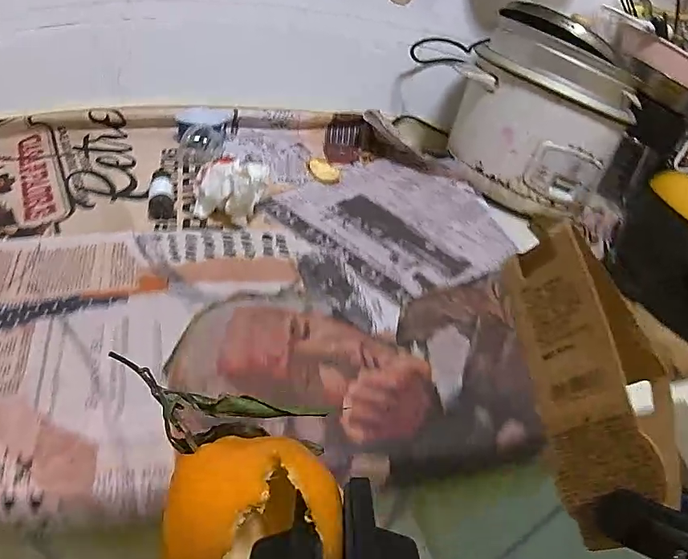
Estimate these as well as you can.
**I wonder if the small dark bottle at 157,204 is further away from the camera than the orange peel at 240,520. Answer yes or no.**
yes

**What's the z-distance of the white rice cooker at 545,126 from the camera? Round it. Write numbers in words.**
fifty-nine centimetres

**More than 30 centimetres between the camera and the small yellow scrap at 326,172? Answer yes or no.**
yes

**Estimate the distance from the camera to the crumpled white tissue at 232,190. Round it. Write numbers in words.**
forty-seven centimetres

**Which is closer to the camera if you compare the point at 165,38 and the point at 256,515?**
the point at 256,515

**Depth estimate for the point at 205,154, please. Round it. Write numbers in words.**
sixty-two centimetres

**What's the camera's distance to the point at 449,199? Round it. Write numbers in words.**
sixty-seven centimetres

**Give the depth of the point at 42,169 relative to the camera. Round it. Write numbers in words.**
fifty-three centimetres

